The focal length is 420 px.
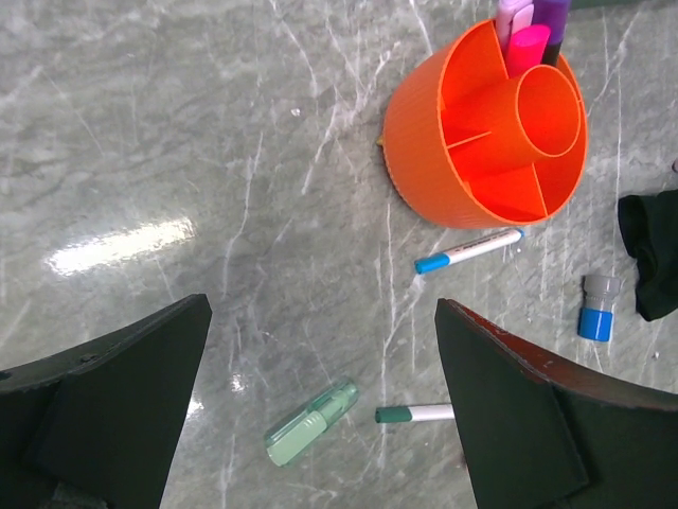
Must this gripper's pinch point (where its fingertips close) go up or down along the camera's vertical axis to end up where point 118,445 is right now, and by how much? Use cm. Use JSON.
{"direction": "down", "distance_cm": 2.3}

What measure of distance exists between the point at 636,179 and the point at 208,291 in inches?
19.40

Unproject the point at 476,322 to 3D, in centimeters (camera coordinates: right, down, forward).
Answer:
(3.8, 1.8, 11.5)

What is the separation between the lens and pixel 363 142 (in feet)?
1.18

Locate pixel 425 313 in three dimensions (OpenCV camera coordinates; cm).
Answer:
(8.0, 5.1, 37.8)

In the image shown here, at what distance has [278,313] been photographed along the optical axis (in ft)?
1.08

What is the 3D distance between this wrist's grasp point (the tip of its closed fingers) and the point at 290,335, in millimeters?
192

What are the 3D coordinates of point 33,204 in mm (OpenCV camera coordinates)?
(-202, -35, 272)

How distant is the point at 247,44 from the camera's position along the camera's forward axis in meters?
0.32

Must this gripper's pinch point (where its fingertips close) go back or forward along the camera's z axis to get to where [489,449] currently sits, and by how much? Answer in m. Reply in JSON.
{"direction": "back", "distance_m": 0.051}

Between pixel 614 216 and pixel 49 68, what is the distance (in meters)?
0.55

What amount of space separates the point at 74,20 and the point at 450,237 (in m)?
0.34

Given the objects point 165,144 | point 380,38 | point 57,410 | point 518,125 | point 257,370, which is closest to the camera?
point 57,410

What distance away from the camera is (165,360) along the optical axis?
0.370 feet

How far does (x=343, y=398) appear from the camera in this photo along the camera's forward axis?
337mm

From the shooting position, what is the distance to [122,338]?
99 millimetres

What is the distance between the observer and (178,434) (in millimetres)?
124

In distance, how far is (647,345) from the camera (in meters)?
0.48

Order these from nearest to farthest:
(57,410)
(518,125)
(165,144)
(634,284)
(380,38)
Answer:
(57,410) < (518,125) < (165,144) < (380,38) < (634,284)

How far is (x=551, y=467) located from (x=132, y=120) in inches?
12.55

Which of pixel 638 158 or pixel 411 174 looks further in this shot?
pixel 638 158

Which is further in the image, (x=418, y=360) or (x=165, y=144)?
(x=418, y=360)

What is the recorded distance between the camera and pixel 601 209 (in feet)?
1.51

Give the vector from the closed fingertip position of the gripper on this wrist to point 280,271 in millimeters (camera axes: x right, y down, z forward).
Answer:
(-40, -6, 182)

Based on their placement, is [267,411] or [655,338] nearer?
[267,411]

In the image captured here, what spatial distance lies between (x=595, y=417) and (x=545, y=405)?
1.5 cm

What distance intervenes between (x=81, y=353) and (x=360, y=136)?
12.00 inches
